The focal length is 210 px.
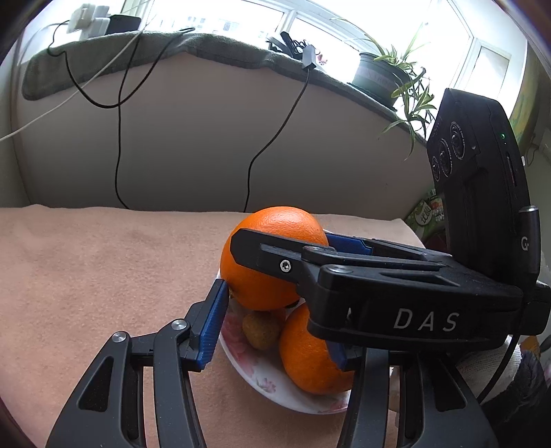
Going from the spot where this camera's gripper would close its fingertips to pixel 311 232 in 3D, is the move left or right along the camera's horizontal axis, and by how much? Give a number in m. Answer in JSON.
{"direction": "right", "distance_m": 0.023}

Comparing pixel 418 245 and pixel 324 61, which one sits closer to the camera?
pixel 418 245

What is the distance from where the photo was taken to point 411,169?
0.517 metres

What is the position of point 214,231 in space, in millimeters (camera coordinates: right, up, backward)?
(-60, -2, -216)

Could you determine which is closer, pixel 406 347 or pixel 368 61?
pixel 406 347

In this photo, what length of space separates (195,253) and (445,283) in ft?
0.621

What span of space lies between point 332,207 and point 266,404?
47.6 centimetres

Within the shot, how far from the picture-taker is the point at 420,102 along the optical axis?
0.248m

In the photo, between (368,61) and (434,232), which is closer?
(368,61)

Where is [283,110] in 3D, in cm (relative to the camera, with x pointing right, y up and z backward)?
(2.0, 19.0, -30.1)

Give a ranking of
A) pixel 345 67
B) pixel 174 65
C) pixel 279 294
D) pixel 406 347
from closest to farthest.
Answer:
pixel 406 347 < pixel 279 294 < pixel 174 65 < pixel 345 67

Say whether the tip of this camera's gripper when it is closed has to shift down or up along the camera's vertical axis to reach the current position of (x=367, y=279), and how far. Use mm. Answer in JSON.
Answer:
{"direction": "up", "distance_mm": 22}

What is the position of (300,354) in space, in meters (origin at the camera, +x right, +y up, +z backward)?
(0.017, -0.072, -0.106)

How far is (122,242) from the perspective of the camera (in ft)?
0.536

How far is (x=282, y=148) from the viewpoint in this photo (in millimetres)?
352

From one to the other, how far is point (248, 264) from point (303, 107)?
30.8 centimetres

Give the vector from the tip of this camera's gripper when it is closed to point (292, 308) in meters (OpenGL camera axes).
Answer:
(0.016, -0.022, -0.013)

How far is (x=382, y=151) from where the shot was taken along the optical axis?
1.418ft

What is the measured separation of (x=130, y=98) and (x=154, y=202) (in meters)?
0.191

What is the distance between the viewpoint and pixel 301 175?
411 millimetres

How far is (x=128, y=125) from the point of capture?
230mm

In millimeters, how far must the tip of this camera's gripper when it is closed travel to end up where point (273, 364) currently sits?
60

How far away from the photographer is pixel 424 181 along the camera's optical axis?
1.915ft

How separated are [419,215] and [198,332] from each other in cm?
85.9

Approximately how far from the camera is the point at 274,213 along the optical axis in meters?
0.127

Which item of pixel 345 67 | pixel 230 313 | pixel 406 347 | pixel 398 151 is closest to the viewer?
pixel 406 347

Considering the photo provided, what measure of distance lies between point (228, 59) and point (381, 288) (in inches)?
12.35
